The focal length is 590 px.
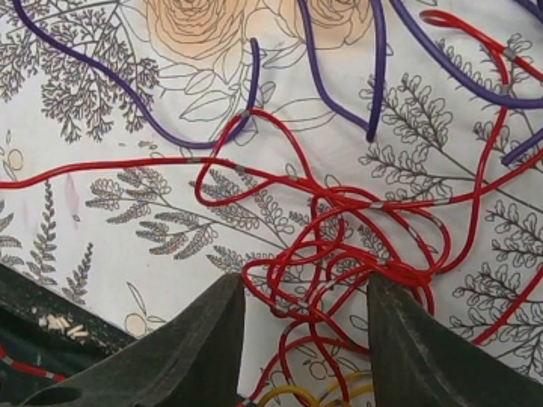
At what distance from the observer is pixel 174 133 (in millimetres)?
178

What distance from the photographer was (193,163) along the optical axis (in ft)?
0.58

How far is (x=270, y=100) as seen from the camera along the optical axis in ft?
0.53

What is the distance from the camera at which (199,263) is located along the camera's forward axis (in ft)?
0.58

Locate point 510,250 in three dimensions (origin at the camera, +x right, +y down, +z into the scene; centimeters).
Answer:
(5.6, 1.1, 13.5)

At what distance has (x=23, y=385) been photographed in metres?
0.22

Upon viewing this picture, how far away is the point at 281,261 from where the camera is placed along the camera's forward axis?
164mm

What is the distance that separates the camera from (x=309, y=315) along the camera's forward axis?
0.527ft

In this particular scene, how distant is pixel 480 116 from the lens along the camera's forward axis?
0.14 m

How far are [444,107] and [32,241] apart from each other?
14.6 cm

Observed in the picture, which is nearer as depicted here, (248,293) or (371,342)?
(371,342)

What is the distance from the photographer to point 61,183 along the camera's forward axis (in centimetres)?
20.1

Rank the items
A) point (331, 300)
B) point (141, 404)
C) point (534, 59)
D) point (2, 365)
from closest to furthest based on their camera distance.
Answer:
point (141, 404) < point (534, 59) < point (331, 300) < point (2, 365)

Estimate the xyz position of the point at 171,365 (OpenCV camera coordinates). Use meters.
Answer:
(-0.015, 0.024, 0.089)

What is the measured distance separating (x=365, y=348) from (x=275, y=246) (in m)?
0.04

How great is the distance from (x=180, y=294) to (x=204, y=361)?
87 millimetres

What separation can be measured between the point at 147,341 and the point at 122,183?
0.316 ft

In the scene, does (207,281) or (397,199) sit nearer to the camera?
(397,199)

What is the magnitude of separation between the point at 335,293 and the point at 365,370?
0.071 ft

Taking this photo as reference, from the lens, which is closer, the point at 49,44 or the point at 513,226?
the point at 513,226

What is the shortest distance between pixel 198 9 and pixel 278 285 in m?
0.08

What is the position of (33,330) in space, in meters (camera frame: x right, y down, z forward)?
(-0.086, 0.047, 0.221)

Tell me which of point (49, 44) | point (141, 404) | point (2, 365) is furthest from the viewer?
point (2, 365)
